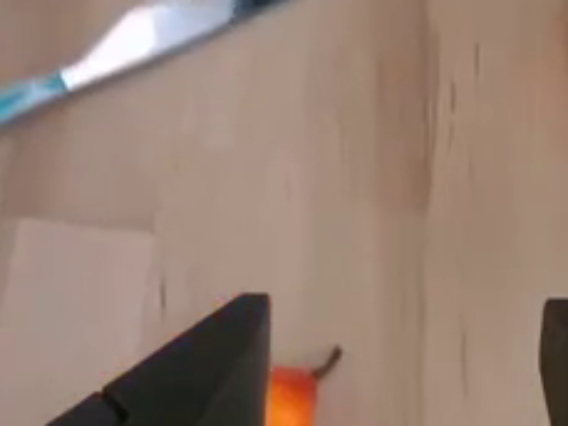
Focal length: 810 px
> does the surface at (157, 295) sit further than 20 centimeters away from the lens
Yes
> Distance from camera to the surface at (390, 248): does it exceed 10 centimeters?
Yes
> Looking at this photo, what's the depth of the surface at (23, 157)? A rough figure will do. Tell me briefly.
About 26 centimeters from the camera.
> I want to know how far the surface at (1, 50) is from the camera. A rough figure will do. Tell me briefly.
Maybe 27 centimeters.
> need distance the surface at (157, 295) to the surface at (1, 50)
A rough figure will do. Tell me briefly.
Around 10 centimeters, point to point.
